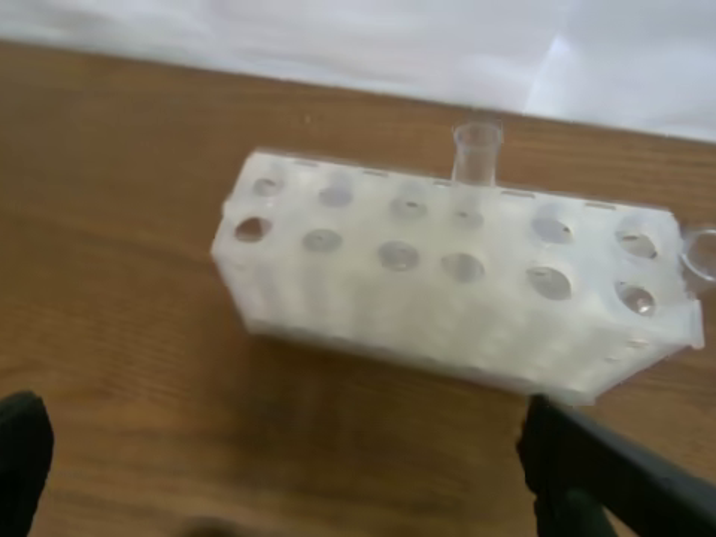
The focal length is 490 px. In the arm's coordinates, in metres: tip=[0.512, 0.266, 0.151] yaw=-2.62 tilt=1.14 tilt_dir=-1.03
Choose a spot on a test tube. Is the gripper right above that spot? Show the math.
Test tube: pixel (715, 261)
Going straight down, the gripper lands at: (324, 503)
Error right in the image ≈ 0.221 m
Error up in the image ≈ 0.128 m
Image right, in the arm's axes = (cos(yaw), sin(yaw)) = (cos(-2.62), sin(-2.62)) = (-0.867, -0.498)
Image up, in the arm's axes = (-sin(yaw), cos(yaw)) = (0.498, -0.867)
Move = error right × image right + error up × image up = 0.221 × (-0.867, -0.498) + 0.128 × (0.498, -0.867) = (-0.128, -0.221) m
Target = tip + move = (0.512, 0.266) + (-0.128, -0.221) = (0.384, 0.045) m
Length of the move = √((-0.128)² + (-0.221)²) = 0.255 m
Lined up (within 0.02 m)? 0.255 ≥ 0.02, so no
